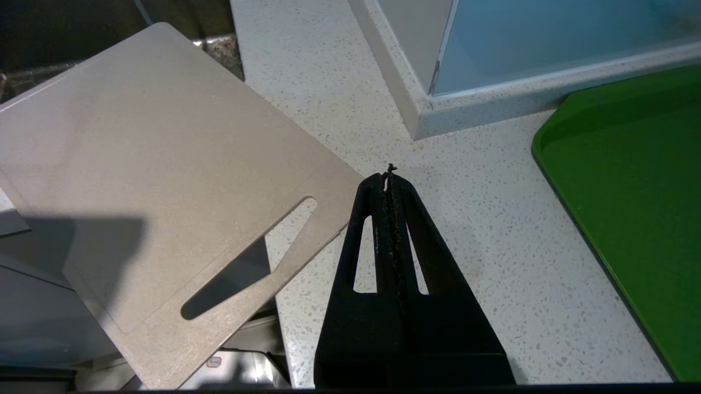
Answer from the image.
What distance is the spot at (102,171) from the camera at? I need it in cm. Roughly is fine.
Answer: 34 cm
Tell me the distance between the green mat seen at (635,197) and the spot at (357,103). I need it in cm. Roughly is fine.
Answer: 29 cm
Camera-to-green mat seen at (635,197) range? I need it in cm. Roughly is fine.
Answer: 33 cm
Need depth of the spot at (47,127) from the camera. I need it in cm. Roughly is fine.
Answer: 36 cm
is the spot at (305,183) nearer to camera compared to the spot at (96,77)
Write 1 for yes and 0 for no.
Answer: 1
